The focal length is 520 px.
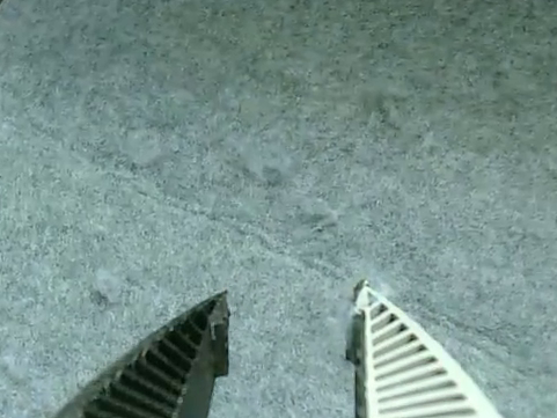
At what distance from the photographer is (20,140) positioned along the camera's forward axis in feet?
1.035

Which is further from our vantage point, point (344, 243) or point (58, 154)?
point (58, 154)

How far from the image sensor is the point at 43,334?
26.9 cm

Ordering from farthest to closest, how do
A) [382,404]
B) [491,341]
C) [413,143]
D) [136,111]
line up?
1. [136,111]
2. [413,143]
3. [491,341]
4. [382,404]

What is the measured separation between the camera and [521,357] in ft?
0.732

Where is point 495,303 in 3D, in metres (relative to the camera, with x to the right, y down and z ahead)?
(0.095, 0.042, 0.232)

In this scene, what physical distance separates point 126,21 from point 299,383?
242mm

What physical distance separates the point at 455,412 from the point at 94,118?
27.6 cm

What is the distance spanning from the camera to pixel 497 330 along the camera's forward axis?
0.750 feet

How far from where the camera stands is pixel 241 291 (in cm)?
25.7

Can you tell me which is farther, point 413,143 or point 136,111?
point 136,111

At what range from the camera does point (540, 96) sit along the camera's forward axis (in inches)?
10.28

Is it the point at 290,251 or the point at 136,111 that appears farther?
the point at 136,111

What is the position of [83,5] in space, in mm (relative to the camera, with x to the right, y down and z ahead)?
(-127, -132, 342)

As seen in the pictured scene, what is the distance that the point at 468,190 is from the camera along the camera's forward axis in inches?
9.92

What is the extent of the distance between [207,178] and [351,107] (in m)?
0.085

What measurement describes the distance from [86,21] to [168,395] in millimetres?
305

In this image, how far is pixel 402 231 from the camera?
0.251 m

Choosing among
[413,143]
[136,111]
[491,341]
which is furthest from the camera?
[136,111]

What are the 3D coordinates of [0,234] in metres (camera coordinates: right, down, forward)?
(-0.160, 0.015, 0.295)

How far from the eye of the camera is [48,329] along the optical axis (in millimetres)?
270

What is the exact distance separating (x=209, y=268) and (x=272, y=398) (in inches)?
2.80
